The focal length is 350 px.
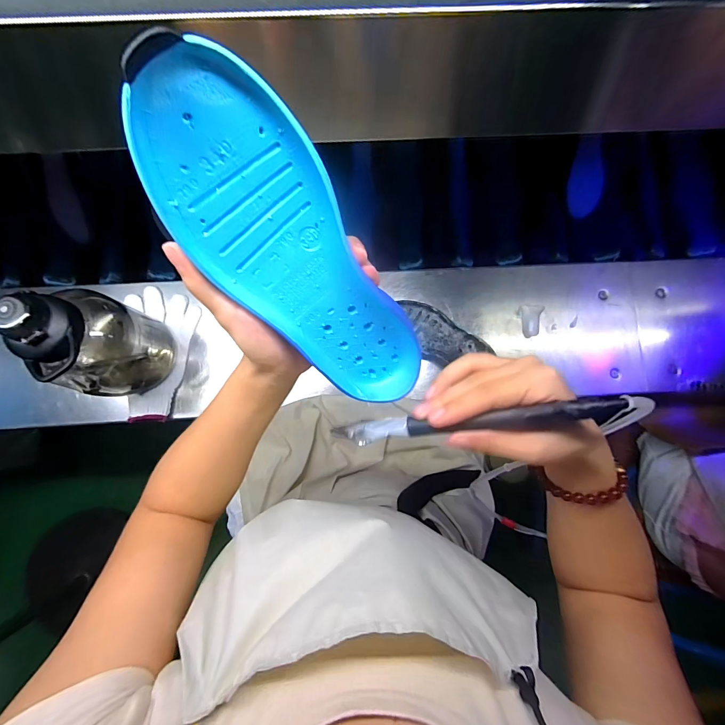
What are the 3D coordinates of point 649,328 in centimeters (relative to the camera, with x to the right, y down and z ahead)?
(52.3, -6.2, 63.1)

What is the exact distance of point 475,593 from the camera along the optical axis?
0.236 metres

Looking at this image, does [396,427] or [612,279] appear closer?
[396,427]

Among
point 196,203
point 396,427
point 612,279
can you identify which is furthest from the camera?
point 612,279

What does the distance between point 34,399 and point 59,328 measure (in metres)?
0.266

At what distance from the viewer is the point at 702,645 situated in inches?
26.29

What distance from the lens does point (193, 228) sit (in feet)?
0.633

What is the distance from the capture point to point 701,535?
648 millimetres

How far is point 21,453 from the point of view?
0.981 metres

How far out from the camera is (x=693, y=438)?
30.83 inches

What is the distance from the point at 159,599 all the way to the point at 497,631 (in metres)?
0.214

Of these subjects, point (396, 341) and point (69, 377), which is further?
point (69, 377)

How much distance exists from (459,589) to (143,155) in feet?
1.006

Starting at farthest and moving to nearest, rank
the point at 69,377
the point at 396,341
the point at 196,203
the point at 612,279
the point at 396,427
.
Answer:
the point at 612,279 → the point at 69,377 → the point at 396,341 → the point at 396,427 → the point at 196,203

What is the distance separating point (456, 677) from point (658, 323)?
0.715 meters

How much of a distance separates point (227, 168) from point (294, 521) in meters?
0.251

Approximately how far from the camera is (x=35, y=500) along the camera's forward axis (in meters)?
1.058

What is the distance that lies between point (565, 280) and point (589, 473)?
18.94 inches

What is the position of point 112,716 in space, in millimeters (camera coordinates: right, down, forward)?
(-118, 166, 163)

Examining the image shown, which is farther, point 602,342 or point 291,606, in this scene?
point 602,342

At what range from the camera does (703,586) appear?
2.233 ft

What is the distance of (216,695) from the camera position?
169 millimetres

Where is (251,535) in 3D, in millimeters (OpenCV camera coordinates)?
(-88, 136, 273)
